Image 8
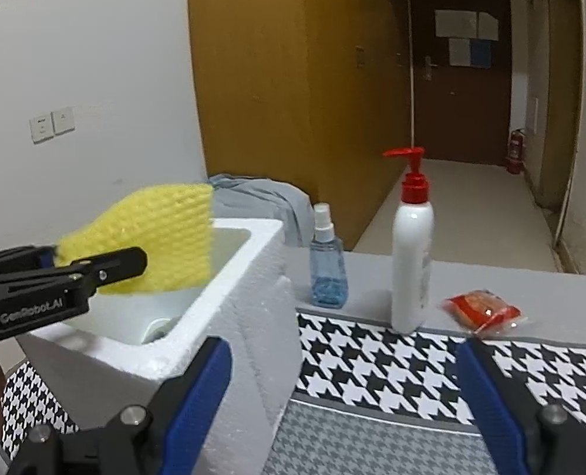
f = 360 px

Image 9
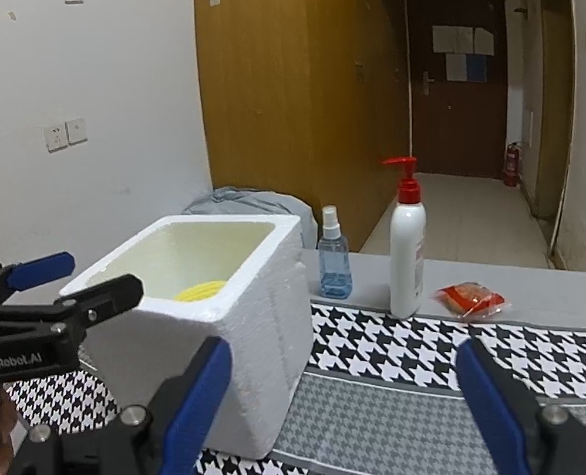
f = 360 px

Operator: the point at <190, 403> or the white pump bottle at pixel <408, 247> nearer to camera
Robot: point at <190, 403>
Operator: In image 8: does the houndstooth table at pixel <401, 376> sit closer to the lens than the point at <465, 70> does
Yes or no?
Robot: Yes
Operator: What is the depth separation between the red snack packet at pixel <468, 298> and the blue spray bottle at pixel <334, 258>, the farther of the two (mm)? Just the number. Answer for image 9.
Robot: 66
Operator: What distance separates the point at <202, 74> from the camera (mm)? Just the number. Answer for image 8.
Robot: 1510
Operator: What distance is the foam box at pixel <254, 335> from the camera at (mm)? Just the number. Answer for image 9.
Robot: 248
